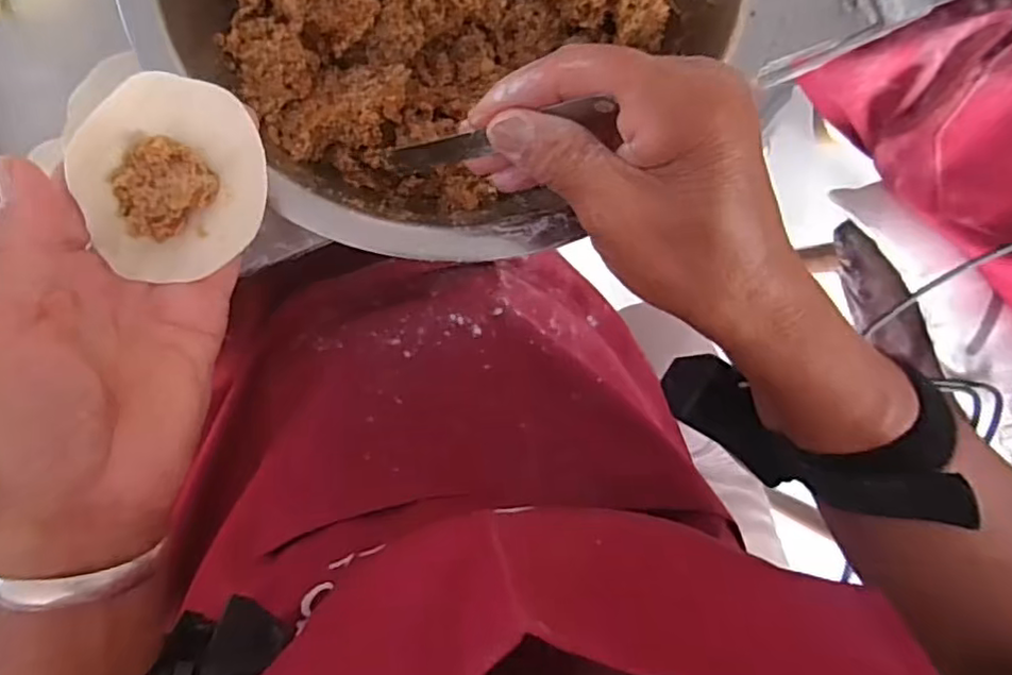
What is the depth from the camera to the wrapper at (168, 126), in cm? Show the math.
Opposite edges: (163, 71), (163, 283)
Real size across the line of sight ≈ 7.9 cm
Apparent size = 283 − 71 = 212 px
Focal length ≈ 640 px
Depth = focal length × real size / apparent size = 640 × 7.9 / 212 = 23.8 cm
